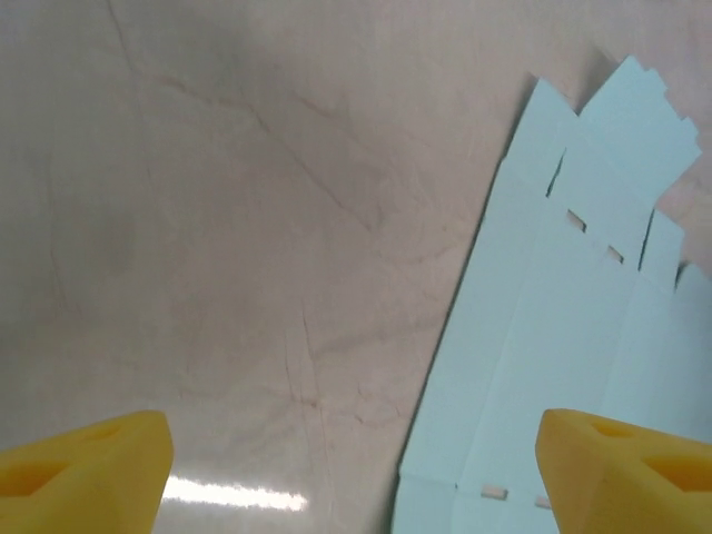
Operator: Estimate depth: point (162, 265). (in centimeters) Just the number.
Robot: 12.8
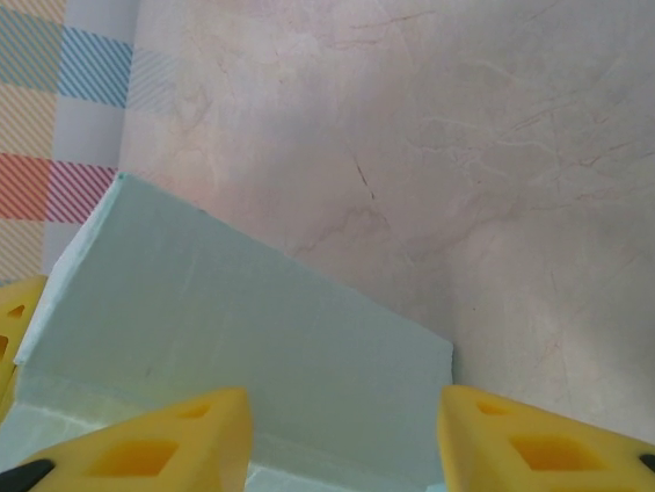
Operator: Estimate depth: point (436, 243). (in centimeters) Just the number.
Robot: 14.4
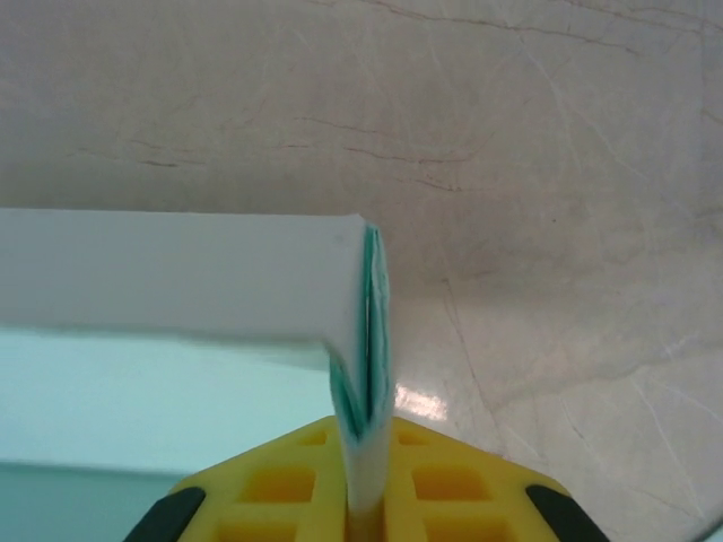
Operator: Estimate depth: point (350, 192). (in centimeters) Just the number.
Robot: 11.2
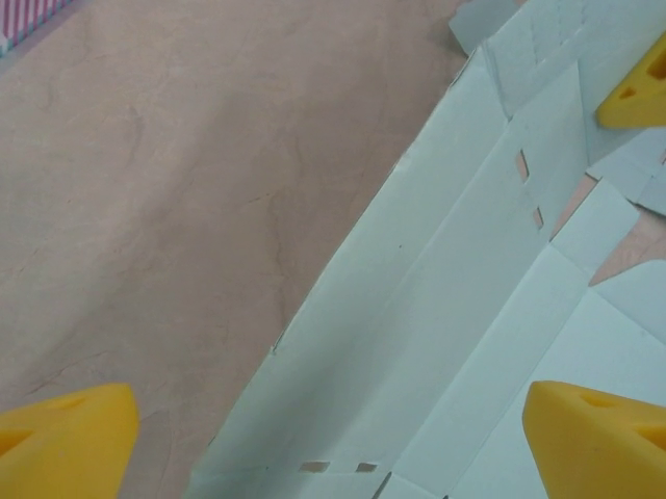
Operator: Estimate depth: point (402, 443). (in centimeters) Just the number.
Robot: 20.5
